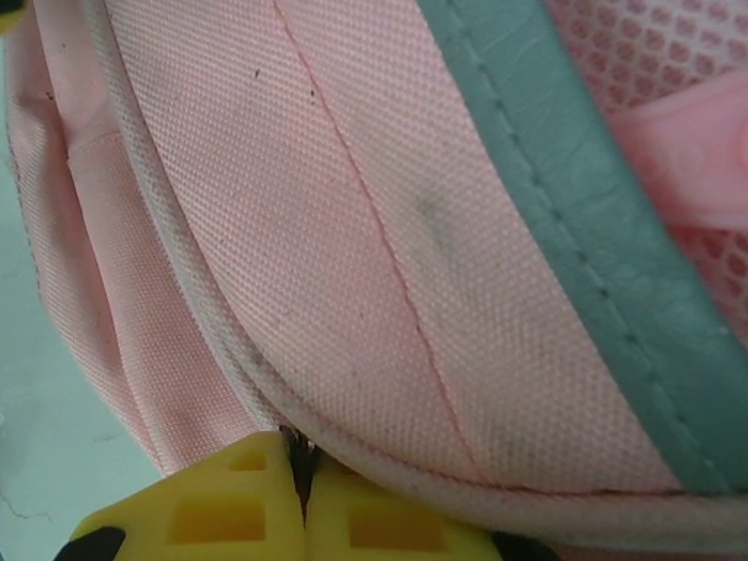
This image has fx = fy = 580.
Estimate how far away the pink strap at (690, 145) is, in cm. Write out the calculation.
Real span ≈ 1.2 cm
Edges: (690, 89), (690, 225)
Span in the image = 225 - 89 = 136 px
Distance = focal length × real span / span in the image = 580 × 1.2 / 136 = 5.1 cm
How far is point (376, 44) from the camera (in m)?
0.061
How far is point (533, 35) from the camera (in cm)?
5.3
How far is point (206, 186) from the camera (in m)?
0.079
